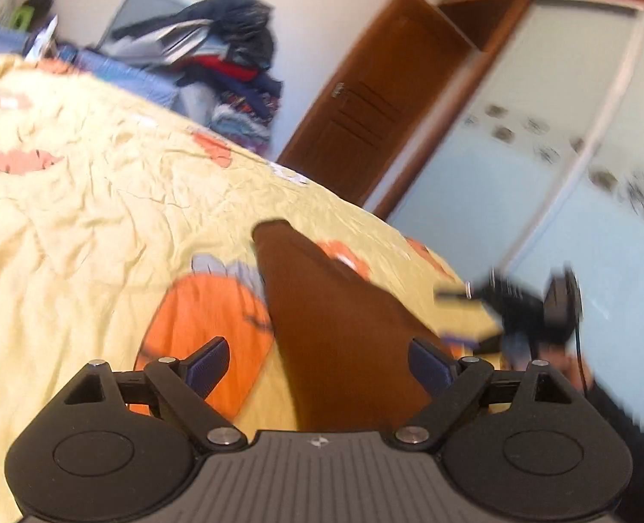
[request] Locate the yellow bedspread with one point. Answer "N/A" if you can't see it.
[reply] (109, 193)
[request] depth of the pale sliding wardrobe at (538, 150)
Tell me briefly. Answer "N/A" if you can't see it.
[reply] I'd estimate 3.2 ft.
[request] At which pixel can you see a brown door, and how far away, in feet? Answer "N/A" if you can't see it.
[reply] (379, 91), 7.7 ft
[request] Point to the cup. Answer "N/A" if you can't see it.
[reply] N/A
